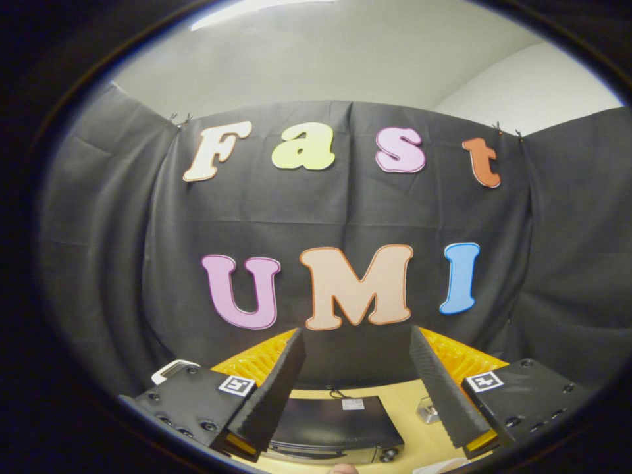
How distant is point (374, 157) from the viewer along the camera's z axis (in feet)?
2.319

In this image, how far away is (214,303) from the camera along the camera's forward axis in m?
0.674

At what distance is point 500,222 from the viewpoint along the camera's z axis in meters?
0.648

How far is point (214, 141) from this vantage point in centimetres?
76.1

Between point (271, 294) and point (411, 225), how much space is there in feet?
1.727

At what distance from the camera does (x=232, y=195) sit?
2.338 feet

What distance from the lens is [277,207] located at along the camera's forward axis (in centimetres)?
69.2

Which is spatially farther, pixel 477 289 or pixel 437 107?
pixel 437 107

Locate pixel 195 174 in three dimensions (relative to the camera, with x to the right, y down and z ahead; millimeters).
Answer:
(-501, -285, 744)

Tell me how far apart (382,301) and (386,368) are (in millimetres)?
306

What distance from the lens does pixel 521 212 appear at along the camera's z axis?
636mm

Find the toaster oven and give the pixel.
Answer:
(338, 428)

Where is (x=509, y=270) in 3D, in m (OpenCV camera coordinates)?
(0.785, 0.154, 0.616)

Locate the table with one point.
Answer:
[409,412]

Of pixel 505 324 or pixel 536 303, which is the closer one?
pixel 536 303

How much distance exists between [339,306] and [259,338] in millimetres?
313

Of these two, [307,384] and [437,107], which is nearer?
[307,384]

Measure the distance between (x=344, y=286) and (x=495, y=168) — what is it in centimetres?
88.7

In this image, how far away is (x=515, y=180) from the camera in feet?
2.164
